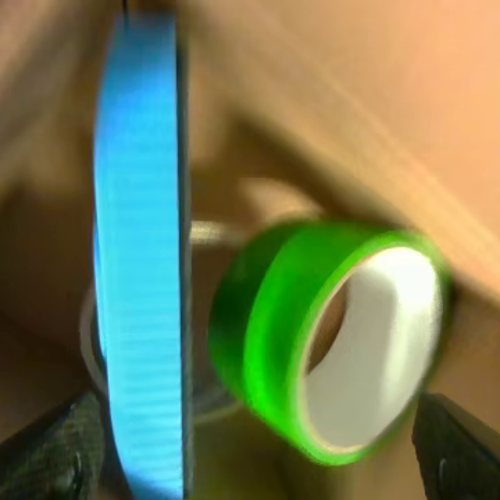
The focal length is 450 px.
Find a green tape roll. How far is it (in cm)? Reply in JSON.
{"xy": [331, 407], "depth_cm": 17.9}
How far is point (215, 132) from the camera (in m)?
0.188
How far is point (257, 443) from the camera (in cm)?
22.4
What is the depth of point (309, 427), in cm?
15.5
